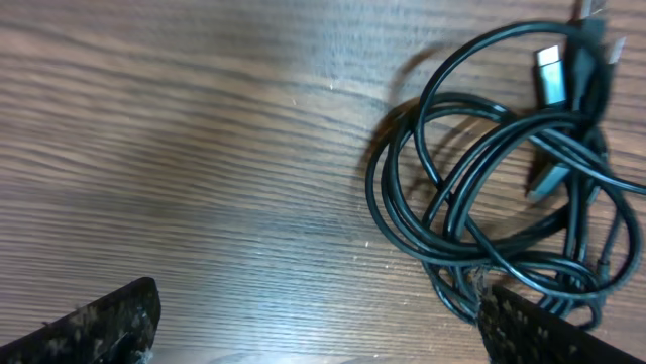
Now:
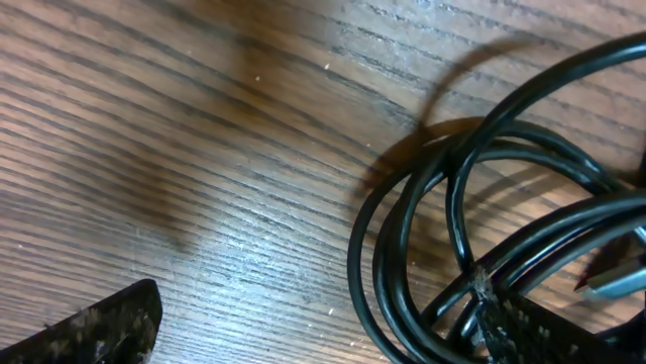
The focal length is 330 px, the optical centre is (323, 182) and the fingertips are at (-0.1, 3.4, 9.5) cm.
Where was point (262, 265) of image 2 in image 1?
[316, 218]
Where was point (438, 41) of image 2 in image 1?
[390, 59]
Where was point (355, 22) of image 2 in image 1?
[342, 60]
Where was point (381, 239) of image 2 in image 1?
[382, 180]
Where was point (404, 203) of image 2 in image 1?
[390, 154]
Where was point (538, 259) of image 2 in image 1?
[478, 167]
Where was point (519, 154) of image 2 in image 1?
[452, 111]
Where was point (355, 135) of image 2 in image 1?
[356, 123]
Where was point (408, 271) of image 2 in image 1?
[411, 203]
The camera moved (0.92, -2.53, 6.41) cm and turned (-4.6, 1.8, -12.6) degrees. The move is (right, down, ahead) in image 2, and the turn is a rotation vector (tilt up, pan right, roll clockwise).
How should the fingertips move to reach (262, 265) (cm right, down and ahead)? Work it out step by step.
In image 1: (316, 218)
Lens distortion: small
Without the rotation = (316, 218) rotated by (4.6, -1.8, 12.6) degrees = (301, 188)
Disparity in y = 188 - 265 = -77 px
Pixels from centre = 188 - 182 = 6 px
Depth = (focal length · move down - pixels from centre · move ahead) / disparity = (330 · (-2.53) - 6 · 6.41) / (-77) = (-834.9 - 38.46) / (-77) = -873.36 / (-77) = 11.3 cm
Right of the camera = (x - centre x) · depth / focal length = (262 - 323) · 11.3 / 330 = -2.1 cm
Down from the camera = (y - centre y) · depth / focal length = (265 - 182) · 11.3 / 330 = 2.8 cm
Offset = (right, down, depth) - fingertips = (-2.1, 2.8, 11.3) - (-0.1, 3.4, 9.5) = (-2.0, -0.6, 1.8) cm
Would closing now pinch that exact spot? no
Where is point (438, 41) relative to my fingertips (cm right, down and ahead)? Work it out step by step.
In image 1: (390, 59)
Lens distortion: small
Without the rotation = (390, 59) rotated by (4.6, -1.8, 12.6) degrees = (410, 46)
Disparity in x = 410 - 438 = -28 px
Pixels from centre = 410 - 323 = 87 px
Depth = (focal length · move right - pixels from centre · move ahead) / disparity = (330 · 0.92 - 87 · 6.41) / (-28) = (303.6 - 557.67) / (-28) = -254.07 / (-28) = 9.1 cm
Right of the camera = (x - centre x) · depth / focal length = (438 - 323) · 9.1 / 330 = 3.2 cm
Down from the camera = (y - centre y) · depth / focal length = (41 - 182) · 9.1 / 330 = -3.9 cm
Offset = (right, down, depth) - fingertips = (3.2, -3.9, 9.1) - (-0.1, 3.4, 9.5) = (3.3, -7.3, -0.4) cm
Would closing now pinch that exact spot? no
